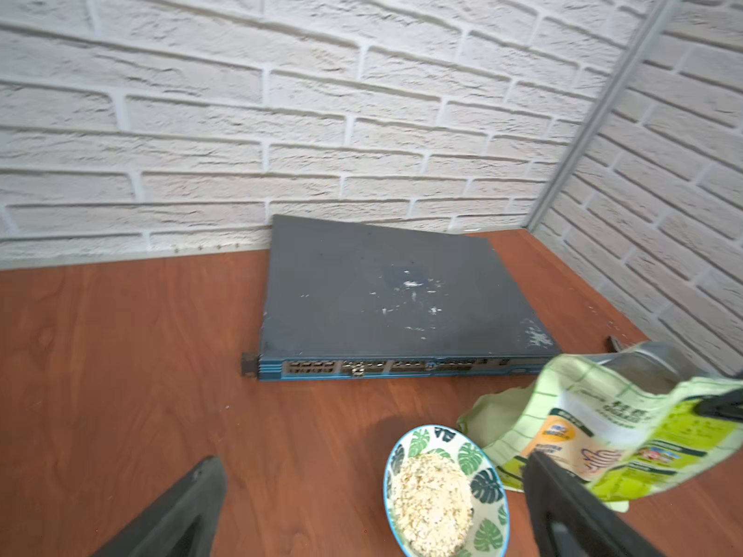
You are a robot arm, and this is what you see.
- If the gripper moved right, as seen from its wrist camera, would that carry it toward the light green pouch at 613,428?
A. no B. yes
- B
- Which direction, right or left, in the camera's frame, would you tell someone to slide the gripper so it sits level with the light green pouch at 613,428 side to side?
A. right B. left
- A
